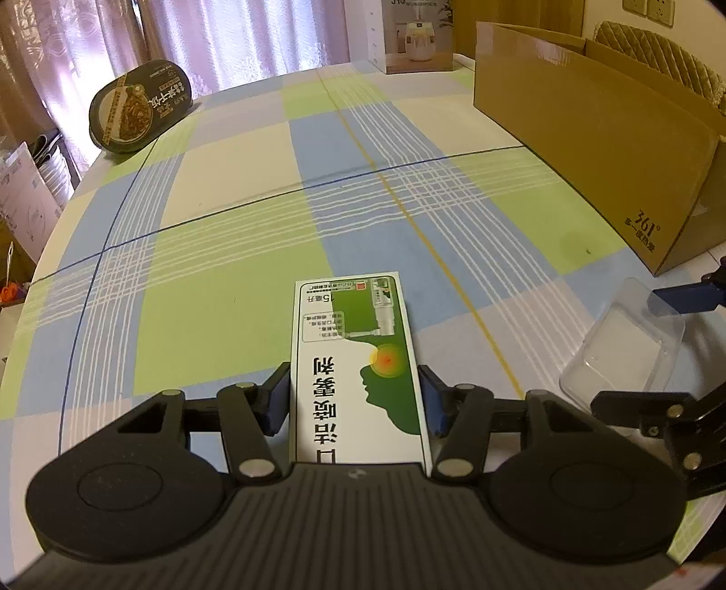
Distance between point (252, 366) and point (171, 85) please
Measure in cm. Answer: 53.9
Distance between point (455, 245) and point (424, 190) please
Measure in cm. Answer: 7.2
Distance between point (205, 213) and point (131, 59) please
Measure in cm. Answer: 131.0
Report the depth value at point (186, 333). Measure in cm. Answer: 20.1
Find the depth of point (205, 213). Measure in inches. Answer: 11.3
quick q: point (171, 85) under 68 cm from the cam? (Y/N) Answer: Y
